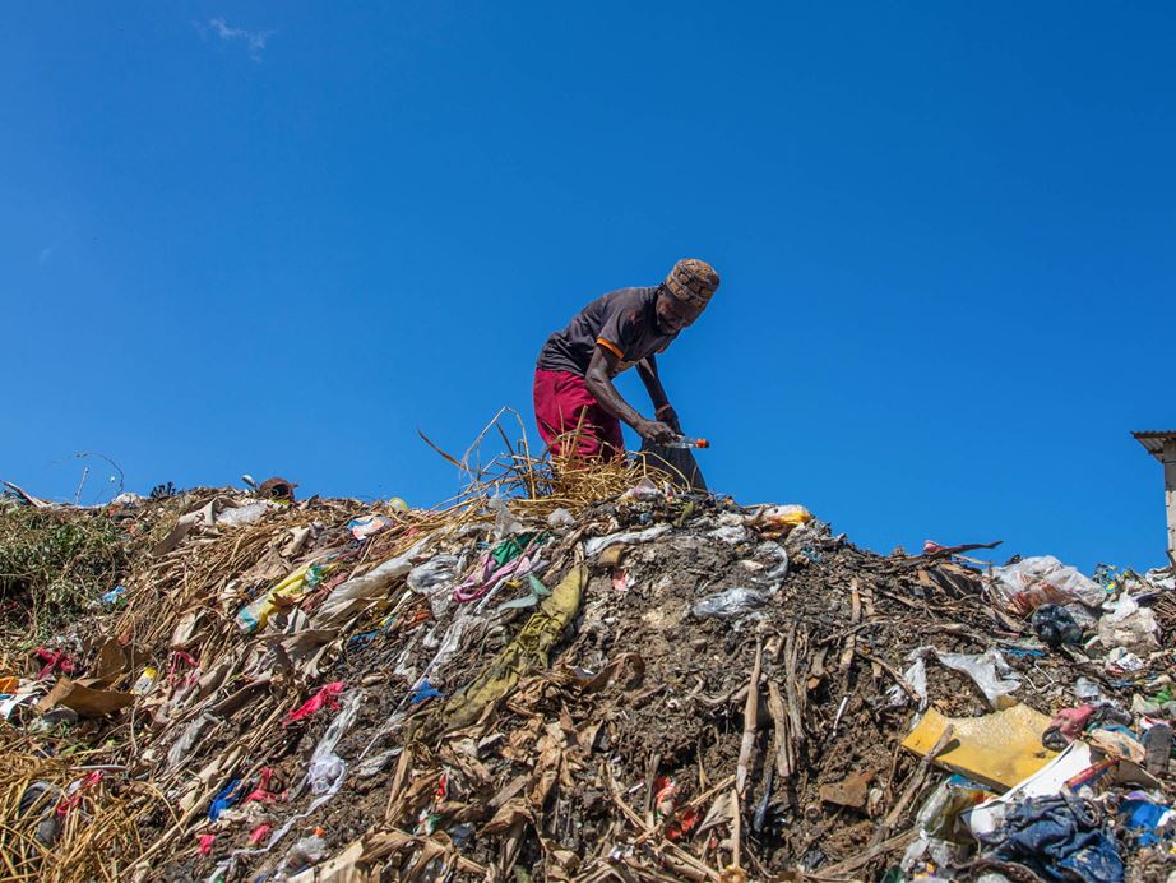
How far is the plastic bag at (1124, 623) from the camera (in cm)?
425.4
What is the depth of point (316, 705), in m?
4.281
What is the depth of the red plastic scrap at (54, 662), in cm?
557.0
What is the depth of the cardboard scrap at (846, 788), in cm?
325.6
